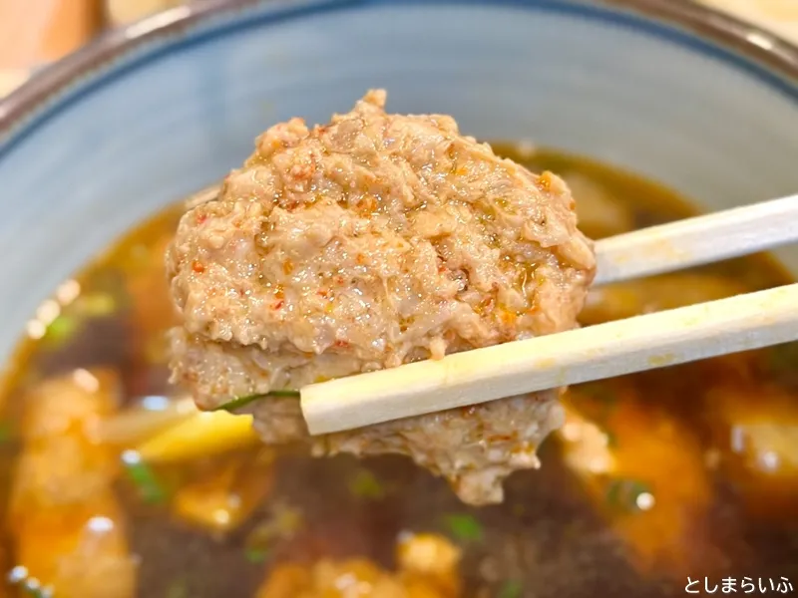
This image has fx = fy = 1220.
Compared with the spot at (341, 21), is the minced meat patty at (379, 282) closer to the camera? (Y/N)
Y
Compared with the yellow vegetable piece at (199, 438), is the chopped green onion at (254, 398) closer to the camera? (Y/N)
Y
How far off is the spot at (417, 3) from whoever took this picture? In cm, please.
Looks like 18.6 cm.
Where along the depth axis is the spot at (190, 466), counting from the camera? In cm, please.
The camera is 17.5 cm from the spot at (190, 466).
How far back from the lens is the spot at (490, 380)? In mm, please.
It's 124 mm away.
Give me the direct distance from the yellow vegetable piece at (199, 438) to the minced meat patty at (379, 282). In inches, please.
Around 2.5 in, point to point.
